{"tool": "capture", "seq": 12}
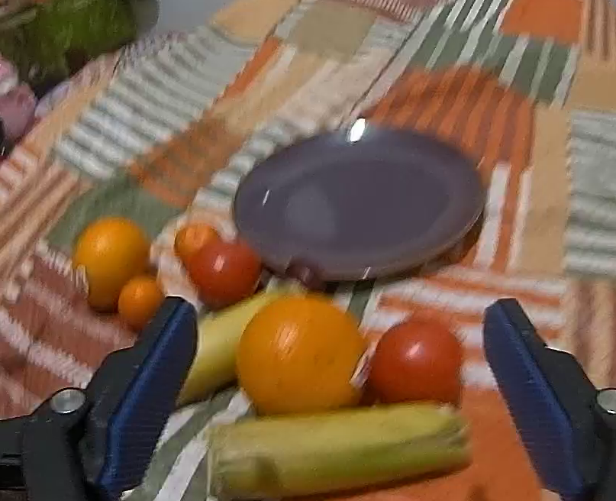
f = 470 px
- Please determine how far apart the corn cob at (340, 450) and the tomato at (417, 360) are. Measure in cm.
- 6.1 cm
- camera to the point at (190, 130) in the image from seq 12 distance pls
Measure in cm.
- 45.7 cm
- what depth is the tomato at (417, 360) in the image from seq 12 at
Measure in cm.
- 21.9 cm
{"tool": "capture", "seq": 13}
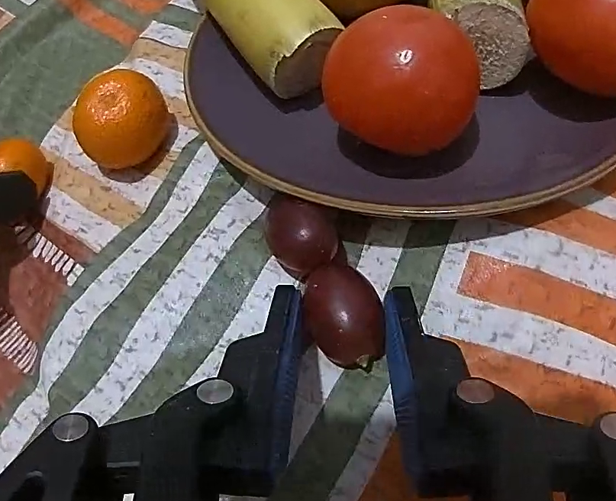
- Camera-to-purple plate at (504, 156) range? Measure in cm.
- 13.3 cm
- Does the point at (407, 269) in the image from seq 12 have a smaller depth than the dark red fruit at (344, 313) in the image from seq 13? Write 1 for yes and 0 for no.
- 0
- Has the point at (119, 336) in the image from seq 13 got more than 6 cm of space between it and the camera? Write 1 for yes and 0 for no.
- 1
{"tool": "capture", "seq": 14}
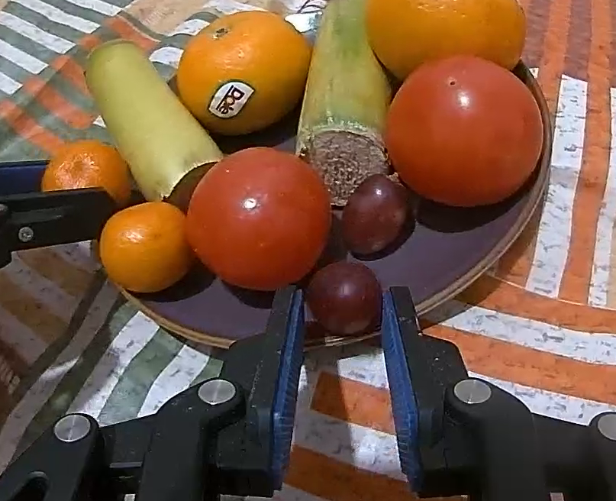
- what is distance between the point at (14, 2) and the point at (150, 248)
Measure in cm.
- 34.7 cm
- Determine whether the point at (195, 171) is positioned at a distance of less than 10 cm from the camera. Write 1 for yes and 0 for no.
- 0
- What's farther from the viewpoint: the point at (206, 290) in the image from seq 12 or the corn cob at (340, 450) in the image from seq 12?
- The point at (206, 290) in the image from seq 12
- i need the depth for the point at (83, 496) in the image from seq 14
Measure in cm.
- 5.9 cm
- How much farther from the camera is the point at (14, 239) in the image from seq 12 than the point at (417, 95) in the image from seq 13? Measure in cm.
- 27.3 cm
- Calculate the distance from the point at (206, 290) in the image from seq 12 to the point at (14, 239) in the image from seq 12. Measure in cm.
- 23.9 cm
